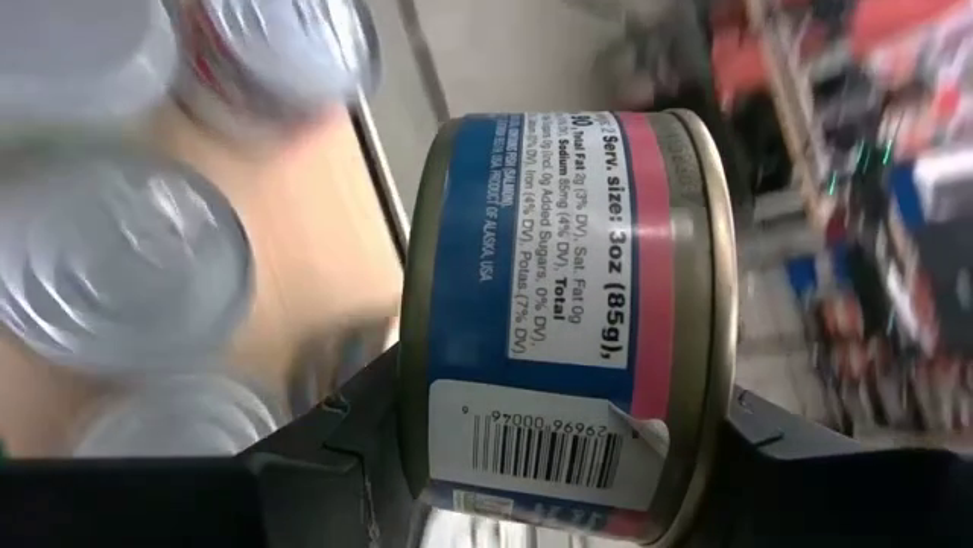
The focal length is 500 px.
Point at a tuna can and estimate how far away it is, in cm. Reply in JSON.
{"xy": [572, 268], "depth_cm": 7.2}
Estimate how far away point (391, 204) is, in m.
0.342
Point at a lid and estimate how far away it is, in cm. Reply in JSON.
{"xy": [126, 261], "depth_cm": 18.3}
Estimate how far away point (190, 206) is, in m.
0.204
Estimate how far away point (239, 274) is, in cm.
21.3
